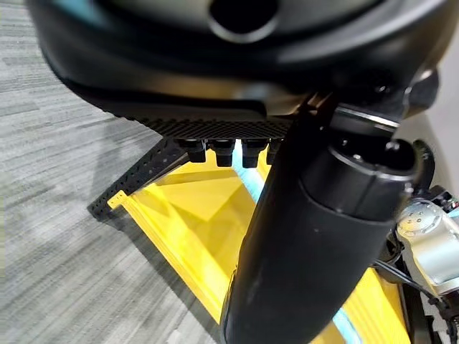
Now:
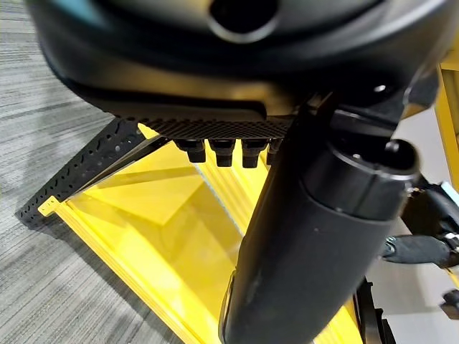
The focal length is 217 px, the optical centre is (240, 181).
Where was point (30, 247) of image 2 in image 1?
[97, 236]
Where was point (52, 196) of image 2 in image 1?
[121, 190]
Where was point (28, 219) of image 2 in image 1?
[97, 212]
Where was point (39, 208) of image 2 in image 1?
[108, 202]
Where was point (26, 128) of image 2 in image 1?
[95, 136]
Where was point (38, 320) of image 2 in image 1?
[102, 300]
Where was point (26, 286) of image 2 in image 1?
[94, 269]
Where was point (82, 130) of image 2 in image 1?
[139, 138]
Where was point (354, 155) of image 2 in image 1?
on the gripper
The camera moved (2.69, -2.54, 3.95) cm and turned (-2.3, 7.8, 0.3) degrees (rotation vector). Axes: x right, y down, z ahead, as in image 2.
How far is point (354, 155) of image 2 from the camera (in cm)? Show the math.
Match in image 1: it moves with the camera, so can't triangulate
Depth ≈ 4.9 cm
